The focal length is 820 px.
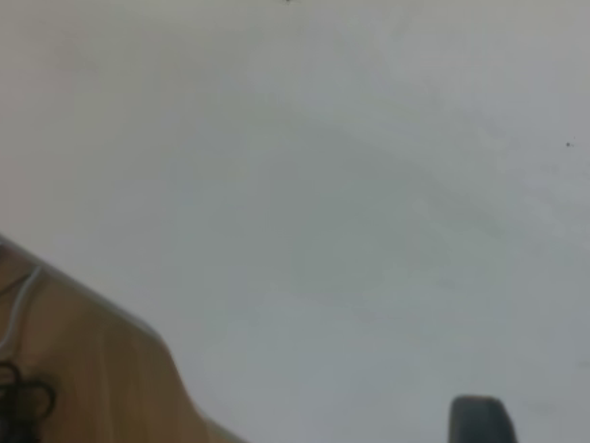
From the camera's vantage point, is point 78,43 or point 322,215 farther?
point 78,43

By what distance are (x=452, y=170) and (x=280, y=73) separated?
0.131m

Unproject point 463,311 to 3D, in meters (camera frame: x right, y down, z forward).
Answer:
(0.095, 0.050, 0.456)

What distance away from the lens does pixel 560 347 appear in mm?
444

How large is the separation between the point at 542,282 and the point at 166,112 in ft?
0.830

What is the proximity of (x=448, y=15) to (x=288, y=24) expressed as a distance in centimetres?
10.9

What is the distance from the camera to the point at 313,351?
0.446 meters

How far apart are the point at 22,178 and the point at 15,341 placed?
3.472 feet

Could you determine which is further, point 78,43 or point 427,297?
point 78,43

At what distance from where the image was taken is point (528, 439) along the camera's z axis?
1.378 feet

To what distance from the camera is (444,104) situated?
0.527 meters

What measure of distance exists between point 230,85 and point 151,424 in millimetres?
979

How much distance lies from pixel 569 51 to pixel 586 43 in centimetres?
1.4

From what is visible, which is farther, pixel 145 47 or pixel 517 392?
pixel 145 47

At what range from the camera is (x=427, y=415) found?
427 millimetres

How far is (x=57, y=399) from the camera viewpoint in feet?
4.675

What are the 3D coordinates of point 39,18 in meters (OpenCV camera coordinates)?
(-0.170, -0.136, 0.566)

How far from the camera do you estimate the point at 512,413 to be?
0.427m

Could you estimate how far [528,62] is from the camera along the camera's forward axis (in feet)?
1.778

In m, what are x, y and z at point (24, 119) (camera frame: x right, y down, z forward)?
(-0.168, -0.063, 0.525)

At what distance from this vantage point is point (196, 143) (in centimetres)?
51.5
